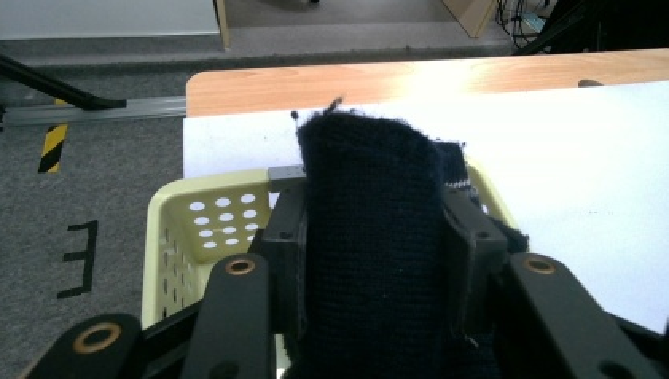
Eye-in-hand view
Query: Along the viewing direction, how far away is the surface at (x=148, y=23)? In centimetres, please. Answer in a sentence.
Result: The surface at (x=148, y=23) has a depth from the camera of 120.0 centimeters.
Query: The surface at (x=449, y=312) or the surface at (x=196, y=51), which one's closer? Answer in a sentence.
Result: Comparing the surface at (x=196, y=51) with the surface at (x=449, y=312), the nearer to the camera is the surface at (x=449, y=312).
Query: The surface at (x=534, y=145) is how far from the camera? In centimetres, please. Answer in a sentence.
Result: The estimated depth of the surface at (x=534, y=145) from the camera is 38.0 centimeters.
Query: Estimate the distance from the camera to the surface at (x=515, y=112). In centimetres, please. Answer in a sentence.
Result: The z-distance from the camera to the surface at (x=515, y=112) is 40.8 centimeters.
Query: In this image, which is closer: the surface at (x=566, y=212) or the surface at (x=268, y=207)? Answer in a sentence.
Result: Between the surface at (x=566, y=212) and the surface at (x=268, y=207), the one that comes first in depth is the surface at (x=268, y=207).
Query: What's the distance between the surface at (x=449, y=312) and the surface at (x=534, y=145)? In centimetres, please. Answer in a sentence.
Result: The vector from the surface at (x=449, y=312) to the surface at (x=534, y=145) has a length of 36.2 centimeters.
